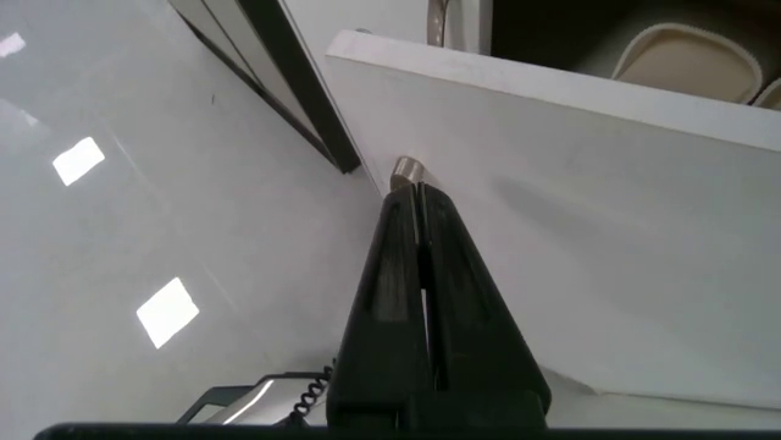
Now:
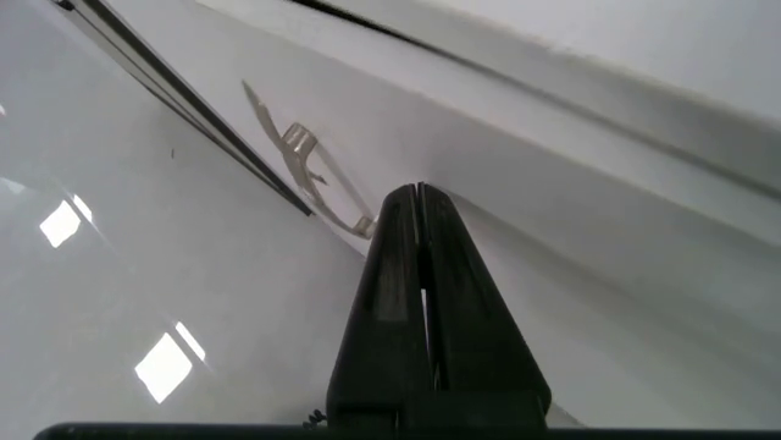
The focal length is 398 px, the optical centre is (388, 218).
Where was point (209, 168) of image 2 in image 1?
[249, 115]
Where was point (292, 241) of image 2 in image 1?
[326, 194]
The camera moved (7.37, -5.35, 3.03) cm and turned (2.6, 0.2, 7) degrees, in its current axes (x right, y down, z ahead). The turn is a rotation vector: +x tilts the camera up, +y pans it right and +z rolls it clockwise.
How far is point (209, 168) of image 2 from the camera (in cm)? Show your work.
Match in image 1: (249, 115)
Lens distortion: small
Corrected for the turn = (249, 115) rotated by (-2.6, -0.2, -7) degrees = (238, 151)
Shift in x = 238 - 209 = 29 px
Pixels from centre = 238 - 388 = -150 px
Depth = (focal length × move right - pixels from centre × move ahead) / shift = (398 × 7.37 - (-150) × 3.03) / 29 = (2933.26 - (-454.5)) / 29 = 3387.76 / 29 = 116.8 cm
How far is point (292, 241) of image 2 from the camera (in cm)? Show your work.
Match in image 1: (326, 194)
Lens distortion: small
Corrected for the turn = (326, 194) rotated by (-2.6, -0.2, -7) degrees = (323, 220)
Shift in x = 323 - 292 = 31 px
Pixels from centre = 323 - 388 = -65 px
Depth = (focal length × move right - pixels from centre × move ahead) / shift = (398 × 7.37 - (-65) × 3.03) / 31 = (2933.26 - (-196.95)) / 31 = 3130.21 / 31 = 101.0 cm
